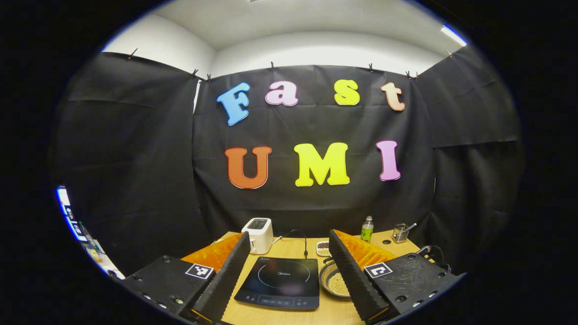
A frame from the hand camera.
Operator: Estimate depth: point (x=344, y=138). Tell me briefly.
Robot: Point (x=344, y=138) sits 0.926 m from the camera.
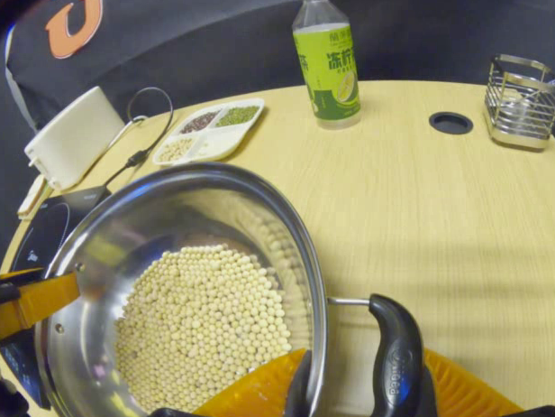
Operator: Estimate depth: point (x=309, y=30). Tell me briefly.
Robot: Point (x=309, y=30) sits 0.261 m from the camera.
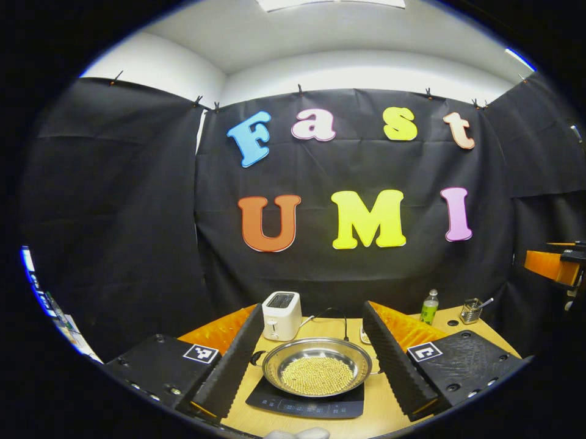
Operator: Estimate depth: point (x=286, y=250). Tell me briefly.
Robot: Point (x=286, y=250) sits 0.889 m from the camera.
